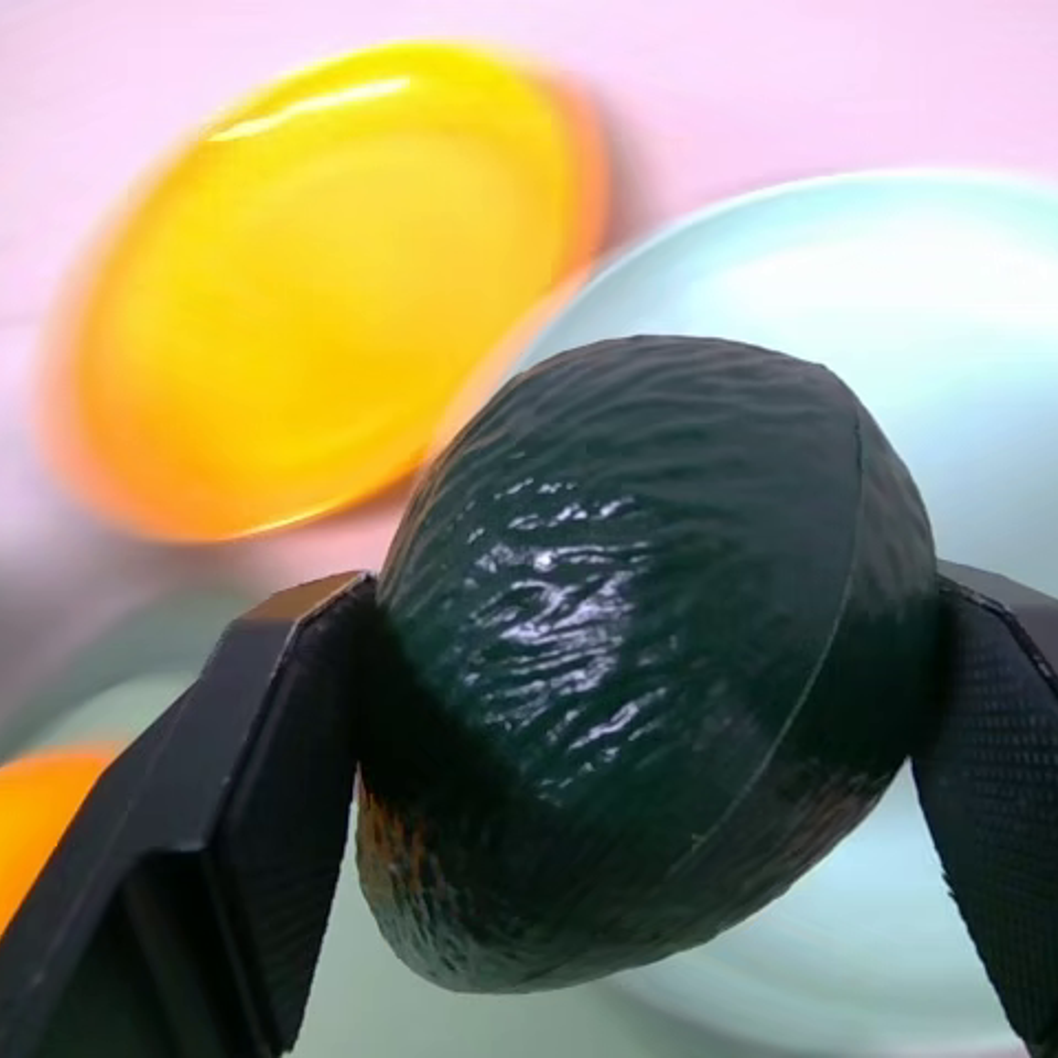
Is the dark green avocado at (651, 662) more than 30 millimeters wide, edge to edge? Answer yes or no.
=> yes
